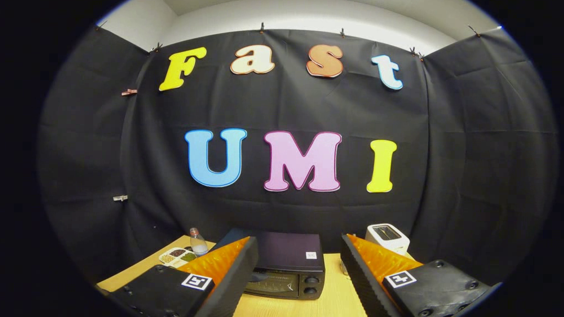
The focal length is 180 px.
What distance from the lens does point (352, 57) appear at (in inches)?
34.46

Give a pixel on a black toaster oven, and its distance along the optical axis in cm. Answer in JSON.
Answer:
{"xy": [286, 270], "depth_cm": 36.3}

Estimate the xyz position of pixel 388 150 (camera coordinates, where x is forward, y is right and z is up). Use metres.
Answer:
(0.834, 0.557, 0.053)

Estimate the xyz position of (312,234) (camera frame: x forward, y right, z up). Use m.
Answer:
(0.572, 0.102, -0.304)

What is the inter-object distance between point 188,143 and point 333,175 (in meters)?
0.780

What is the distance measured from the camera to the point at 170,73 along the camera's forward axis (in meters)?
0.927

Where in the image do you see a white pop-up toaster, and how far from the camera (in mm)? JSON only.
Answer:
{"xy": [387, 238], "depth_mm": 526}

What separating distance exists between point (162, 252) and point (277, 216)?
641 mm

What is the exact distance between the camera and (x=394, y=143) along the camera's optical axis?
83.5 cm

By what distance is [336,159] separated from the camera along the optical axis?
0.846 metres

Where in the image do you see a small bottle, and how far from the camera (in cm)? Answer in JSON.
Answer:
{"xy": [197, 241], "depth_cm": 51.8}

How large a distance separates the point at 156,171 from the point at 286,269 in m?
0.948

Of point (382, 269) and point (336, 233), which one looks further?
point (336, 233)

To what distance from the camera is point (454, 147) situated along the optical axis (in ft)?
2.293

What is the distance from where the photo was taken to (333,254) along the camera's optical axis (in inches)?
26.37

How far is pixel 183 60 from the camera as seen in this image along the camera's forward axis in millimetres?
929

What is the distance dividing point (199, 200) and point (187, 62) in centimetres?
100.7

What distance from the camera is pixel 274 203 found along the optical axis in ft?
2.785

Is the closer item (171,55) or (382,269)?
(382,269)
